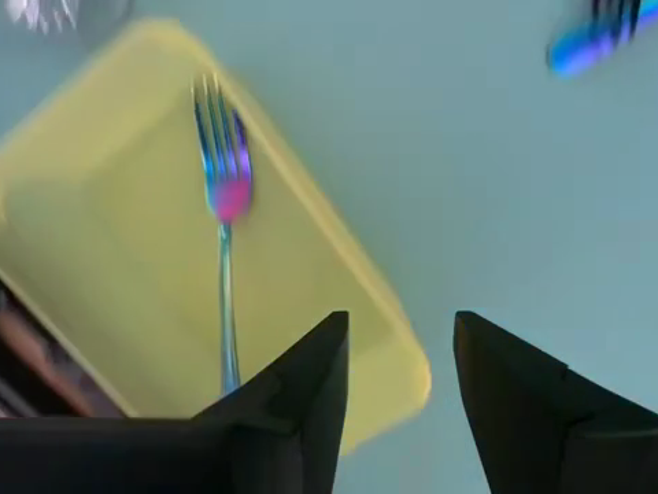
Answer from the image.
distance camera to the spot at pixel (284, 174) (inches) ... 9.0
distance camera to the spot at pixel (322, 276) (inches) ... 9.7
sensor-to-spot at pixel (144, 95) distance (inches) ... 9.1
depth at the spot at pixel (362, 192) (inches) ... 9.2
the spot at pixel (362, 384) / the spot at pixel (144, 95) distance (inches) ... 7.4
